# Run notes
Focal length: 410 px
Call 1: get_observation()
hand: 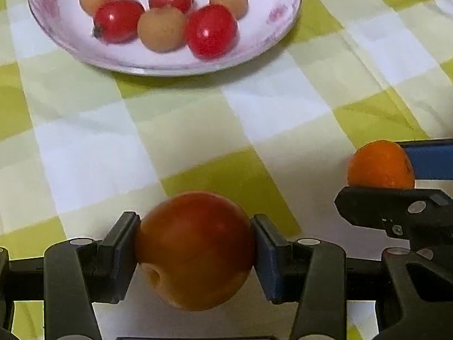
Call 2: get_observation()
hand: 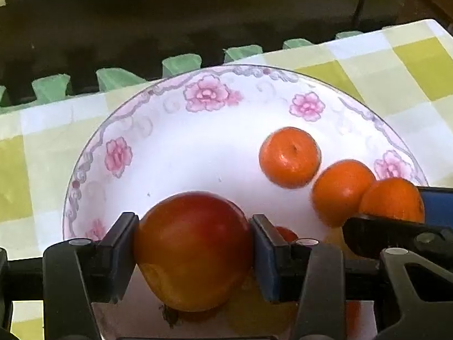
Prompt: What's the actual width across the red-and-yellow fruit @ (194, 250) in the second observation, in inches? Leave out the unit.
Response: 1.6

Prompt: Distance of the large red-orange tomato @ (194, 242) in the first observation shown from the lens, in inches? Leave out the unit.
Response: 4.9

